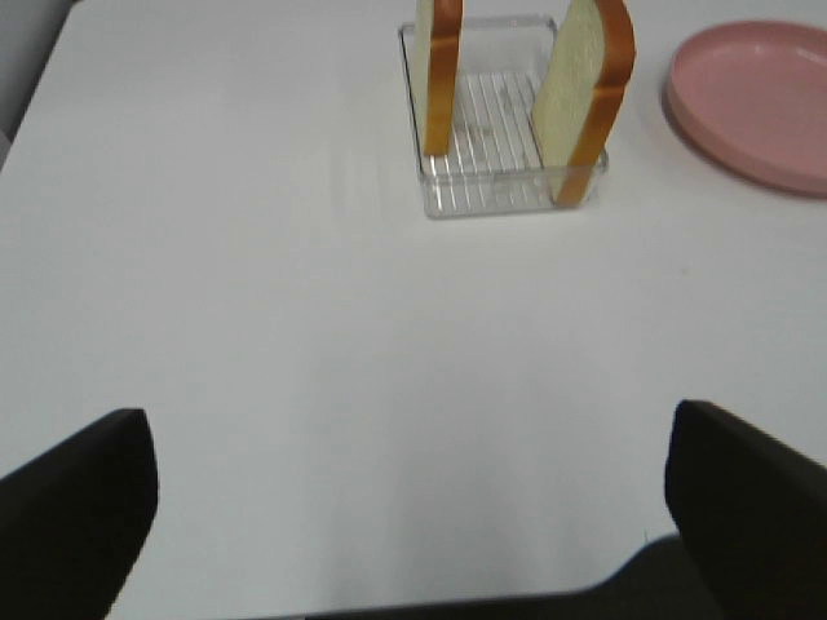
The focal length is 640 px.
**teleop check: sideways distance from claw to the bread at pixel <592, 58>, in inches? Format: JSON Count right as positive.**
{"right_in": 4.7}

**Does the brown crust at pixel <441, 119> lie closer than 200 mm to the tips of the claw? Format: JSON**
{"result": false}

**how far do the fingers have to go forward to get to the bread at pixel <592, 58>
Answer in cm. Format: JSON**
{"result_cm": 32.9}

